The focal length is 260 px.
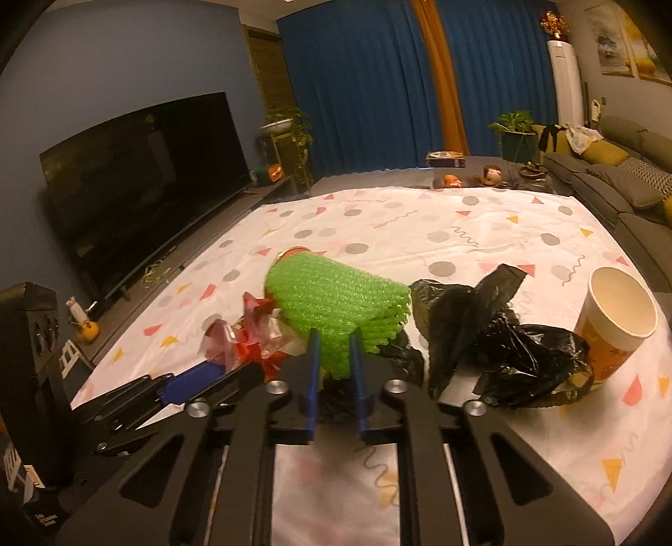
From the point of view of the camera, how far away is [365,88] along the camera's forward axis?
2485 millimetres

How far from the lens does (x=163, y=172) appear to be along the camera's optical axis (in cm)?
121.9

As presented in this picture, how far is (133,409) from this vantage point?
0.109 metres

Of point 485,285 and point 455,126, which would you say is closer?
point 485,285

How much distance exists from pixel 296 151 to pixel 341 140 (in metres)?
1.115

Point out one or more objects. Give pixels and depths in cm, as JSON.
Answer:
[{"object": "green foam sleeve", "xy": [336, 303], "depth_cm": 14.3}]

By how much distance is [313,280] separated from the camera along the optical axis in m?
0.165

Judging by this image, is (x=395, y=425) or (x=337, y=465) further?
(x=337, y=465)

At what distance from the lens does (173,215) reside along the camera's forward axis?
4.395 ft

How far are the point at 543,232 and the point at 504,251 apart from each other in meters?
0.102

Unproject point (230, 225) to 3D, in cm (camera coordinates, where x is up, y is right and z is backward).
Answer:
(29.7, -62.6, -146.9)

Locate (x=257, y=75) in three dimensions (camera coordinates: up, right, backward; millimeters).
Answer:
(2104, -807, -2056)

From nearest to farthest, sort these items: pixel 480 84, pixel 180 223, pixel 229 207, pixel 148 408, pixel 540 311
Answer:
pixel 148 408 → pixel 540 311 → pixel 180 223 → pixel 229 207 → pixel 480 84

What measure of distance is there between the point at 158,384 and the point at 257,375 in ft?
0.234

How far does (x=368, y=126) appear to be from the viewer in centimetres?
276.3

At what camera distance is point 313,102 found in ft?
9.048

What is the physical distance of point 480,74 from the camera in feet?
6.247

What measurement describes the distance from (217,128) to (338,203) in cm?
159.3
